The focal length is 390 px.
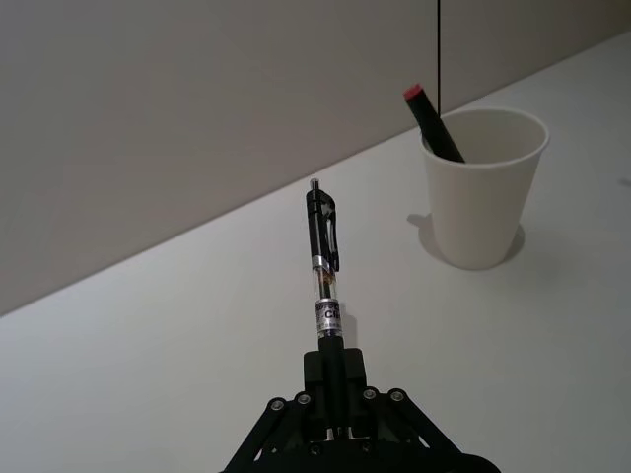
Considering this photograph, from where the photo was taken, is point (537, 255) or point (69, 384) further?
point (537, 255)

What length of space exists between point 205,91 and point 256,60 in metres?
0.06

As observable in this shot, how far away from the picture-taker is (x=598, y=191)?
349 mm

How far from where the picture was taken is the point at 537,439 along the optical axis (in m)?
0.22

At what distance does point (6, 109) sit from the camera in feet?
1.05

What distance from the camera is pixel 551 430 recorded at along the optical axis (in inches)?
8.83

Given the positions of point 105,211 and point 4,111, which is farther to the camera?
point 105,211

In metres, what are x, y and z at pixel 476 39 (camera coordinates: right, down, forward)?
(0.211, -0.252, 0.509)

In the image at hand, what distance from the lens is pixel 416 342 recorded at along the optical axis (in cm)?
26.8

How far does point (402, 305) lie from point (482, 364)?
0.215ft

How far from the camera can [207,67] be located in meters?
0.38

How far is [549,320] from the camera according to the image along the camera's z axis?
0.27m

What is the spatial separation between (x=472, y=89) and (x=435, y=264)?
357mm

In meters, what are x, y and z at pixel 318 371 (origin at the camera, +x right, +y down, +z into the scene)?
(0.001, 0.056, 0.152)

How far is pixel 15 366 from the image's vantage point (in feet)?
0.96

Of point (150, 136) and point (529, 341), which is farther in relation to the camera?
point (150, 136)

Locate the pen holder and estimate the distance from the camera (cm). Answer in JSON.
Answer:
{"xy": [480, 187], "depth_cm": 27.1}

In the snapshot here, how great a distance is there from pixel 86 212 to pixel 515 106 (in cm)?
49.8
